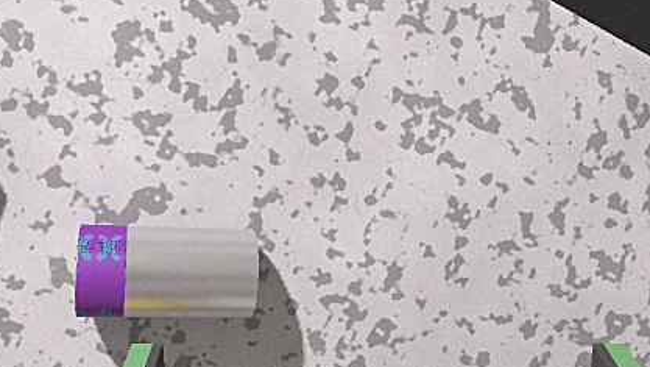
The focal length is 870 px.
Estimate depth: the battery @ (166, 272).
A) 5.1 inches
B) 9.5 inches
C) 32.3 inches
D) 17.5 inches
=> B
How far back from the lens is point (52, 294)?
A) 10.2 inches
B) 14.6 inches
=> A
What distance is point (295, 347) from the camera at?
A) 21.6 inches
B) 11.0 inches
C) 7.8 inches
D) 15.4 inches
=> B
